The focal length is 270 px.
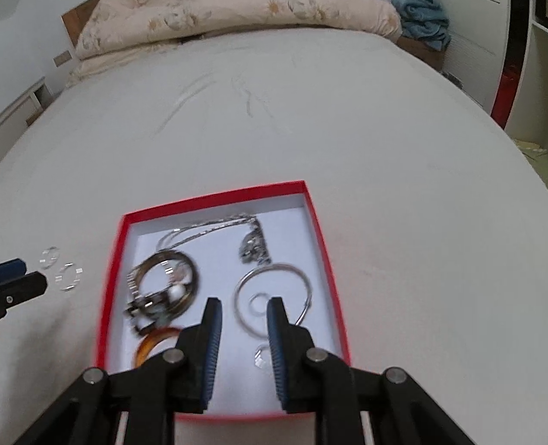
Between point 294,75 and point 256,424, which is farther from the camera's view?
point 294,75

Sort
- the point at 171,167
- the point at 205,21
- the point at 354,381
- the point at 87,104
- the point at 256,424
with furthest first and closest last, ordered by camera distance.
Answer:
1. the point at 205,21
2. the point at 87,104
3. the point at 171,167
4. the point at 256,424
5. the point at 354,381

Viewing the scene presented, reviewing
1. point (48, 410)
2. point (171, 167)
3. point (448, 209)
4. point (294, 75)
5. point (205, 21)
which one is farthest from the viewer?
point (205, 21)

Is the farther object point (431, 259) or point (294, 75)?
point (294, 75)

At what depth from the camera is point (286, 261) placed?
24.7 centimetres

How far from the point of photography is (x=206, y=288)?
238 mm

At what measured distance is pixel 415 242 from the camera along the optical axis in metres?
0.26

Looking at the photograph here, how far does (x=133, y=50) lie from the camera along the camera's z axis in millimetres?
987

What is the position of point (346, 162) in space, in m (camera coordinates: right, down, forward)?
(0.099, -0.081, 0.344)

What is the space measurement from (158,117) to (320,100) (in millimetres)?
333

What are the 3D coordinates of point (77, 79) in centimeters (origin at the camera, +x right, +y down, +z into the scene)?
(-107.6, -84.1, 103.1)

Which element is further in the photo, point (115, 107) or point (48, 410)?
point (115, 107)

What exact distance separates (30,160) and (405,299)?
3.050ft

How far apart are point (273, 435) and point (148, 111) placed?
63.4 centimetres

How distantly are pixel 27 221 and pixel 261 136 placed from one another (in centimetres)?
47.3

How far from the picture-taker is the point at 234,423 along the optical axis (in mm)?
163

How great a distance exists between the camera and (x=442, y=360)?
0.585 feet

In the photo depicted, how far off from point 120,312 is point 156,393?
0.680 feet

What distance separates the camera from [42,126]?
70.9 cm

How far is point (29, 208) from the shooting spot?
0.37 meters

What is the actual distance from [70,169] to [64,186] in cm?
5.8

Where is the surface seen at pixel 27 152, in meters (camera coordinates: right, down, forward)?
(-0.814, -0.256, 0.576)

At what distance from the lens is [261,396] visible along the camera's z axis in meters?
0.18
